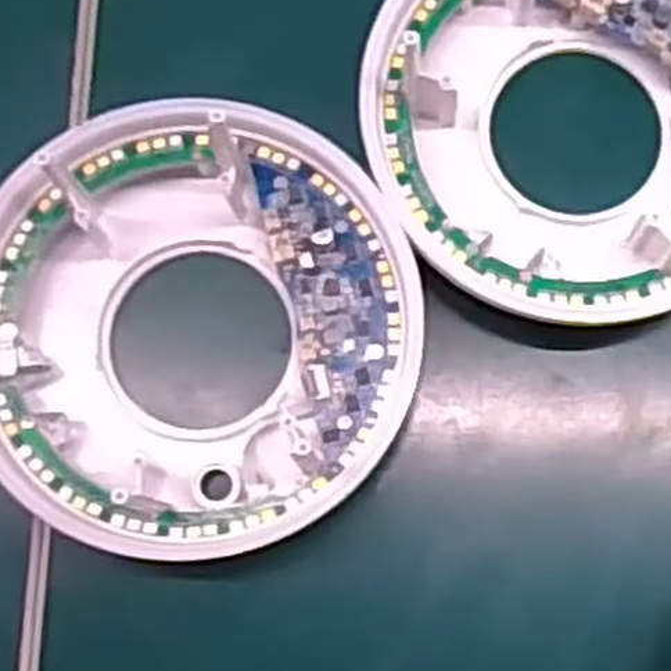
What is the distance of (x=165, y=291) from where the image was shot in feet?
1.114

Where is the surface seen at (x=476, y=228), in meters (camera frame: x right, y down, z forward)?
(0.043, -0.032, 0.331)

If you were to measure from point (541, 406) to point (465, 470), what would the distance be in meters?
0.031

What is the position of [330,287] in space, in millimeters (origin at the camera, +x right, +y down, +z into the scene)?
(-1, -14, 325)

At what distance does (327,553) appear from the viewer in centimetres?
32.3

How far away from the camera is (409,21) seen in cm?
34.2

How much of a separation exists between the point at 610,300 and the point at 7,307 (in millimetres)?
178

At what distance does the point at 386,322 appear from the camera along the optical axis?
32.3cm

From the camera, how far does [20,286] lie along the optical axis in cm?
33.4

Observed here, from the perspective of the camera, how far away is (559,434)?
12.81 inches

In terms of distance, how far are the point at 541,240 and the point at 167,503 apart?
0.447 feet

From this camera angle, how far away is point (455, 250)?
0.325 m

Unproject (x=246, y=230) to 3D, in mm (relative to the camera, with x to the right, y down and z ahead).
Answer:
(-27, -31, 339)

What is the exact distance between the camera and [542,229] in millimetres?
333

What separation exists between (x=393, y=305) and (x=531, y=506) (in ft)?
0.240

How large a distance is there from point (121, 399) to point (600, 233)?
154mm

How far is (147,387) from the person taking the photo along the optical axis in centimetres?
33.5

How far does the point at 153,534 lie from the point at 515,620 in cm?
10.8
